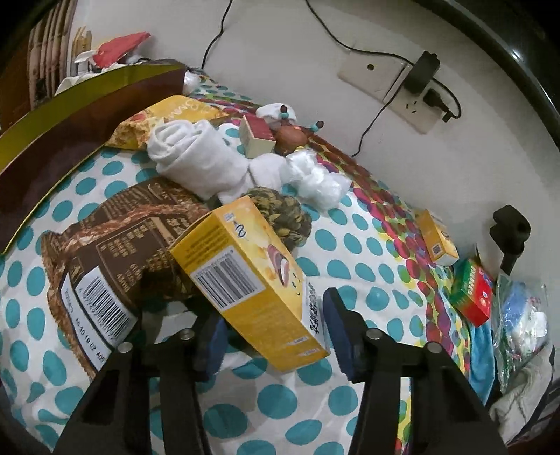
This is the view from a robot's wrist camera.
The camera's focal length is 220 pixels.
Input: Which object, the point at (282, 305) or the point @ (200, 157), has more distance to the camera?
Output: point @ (200, 157)
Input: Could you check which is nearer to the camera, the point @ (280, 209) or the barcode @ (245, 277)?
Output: barcode
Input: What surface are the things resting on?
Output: They are on a table with a white covering patterned with blue-green spots.
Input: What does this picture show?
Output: A black gripper is at an orange and white box with a barcode, on a cluttered table with packets, crumpled white items and other small things.
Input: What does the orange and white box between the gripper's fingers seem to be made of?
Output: Thin printed cardboard
